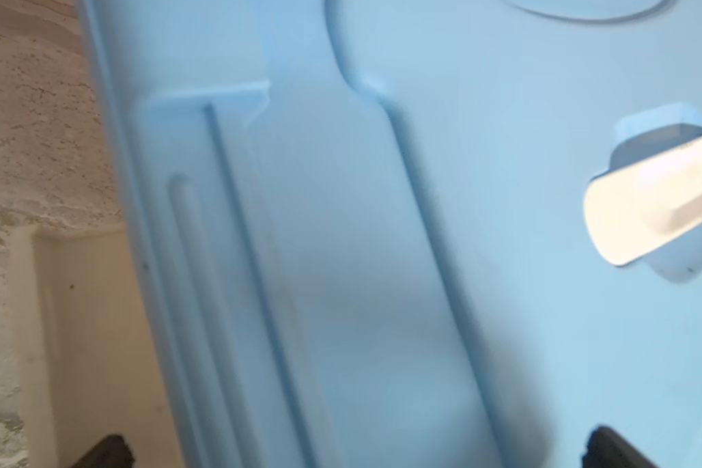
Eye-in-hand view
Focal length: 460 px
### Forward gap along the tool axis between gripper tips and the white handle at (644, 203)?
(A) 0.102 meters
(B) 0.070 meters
B

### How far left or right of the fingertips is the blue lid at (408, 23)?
Right 0.015 meters.

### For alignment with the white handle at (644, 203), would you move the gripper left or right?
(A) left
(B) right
B

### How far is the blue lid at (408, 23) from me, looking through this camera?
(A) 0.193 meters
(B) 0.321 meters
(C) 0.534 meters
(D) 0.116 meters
D

